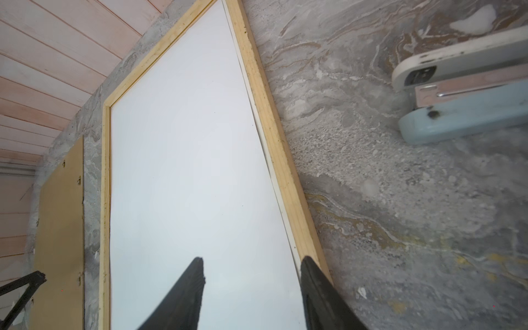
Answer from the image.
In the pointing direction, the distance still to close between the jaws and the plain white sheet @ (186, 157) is 15.4 cm.
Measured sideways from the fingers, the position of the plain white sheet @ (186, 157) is 8.2 cm left.
